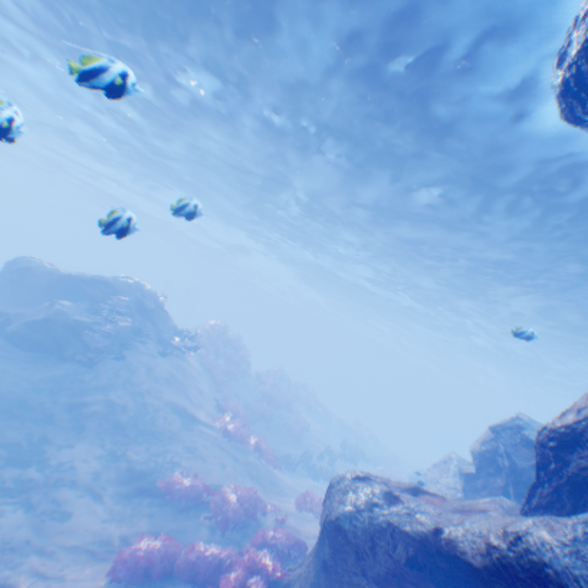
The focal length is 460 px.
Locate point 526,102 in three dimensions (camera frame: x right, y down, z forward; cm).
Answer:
(614, -504, 1144)

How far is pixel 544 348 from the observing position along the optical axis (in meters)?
34.4

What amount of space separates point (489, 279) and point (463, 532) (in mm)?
21287

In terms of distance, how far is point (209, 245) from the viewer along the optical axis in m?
56.5

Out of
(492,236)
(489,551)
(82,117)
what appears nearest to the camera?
(489,551)

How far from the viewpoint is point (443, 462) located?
17722mm

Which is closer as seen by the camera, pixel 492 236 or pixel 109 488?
pixel 109 488

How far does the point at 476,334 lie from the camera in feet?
131

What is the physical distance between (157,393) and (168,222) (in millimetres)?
38905

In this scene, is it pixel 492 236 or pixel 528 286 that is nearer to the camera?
pixel 492 236

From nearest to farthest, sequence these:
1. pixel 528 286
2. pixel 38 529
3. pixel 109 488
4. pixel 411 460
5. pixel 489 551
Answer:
pixel 489 551 < pixel 38 529 < pixel 109 488 < pixel 528 286 < pixel 411 460

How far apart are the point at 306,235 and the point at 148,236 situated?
1867 inches

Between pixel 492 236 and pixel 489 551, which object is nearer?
pixel 489 551

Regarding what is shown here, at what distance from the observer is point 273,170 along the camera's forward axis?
78.4 ft

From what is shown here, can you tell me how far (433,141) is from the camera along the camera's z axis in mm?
15004

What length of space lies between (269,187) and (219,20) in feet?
42.4

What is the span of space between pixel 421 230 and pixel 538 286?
6.86m

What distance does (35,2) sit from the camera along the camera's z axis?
18200 millimetres

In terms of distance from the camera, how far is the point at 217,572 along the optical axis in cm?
1028

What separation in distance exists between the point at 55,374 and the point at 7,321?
11.5ft

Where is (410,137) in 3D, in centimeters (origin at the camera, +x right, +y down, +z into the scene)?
(405, -543, 1538)

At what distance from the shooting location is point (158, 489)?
44.3ft

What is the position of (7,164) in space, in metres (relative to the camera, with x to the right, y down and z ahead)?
(-38.15, -17.61, 64.55)
